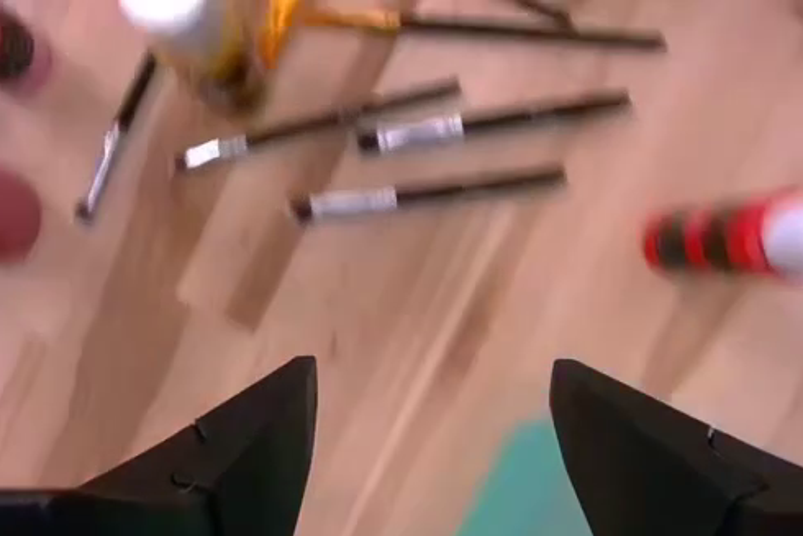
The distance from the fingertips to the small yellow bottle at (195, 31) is 13.8 centimeters.
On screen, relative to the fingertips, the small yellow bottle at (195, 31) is higher.
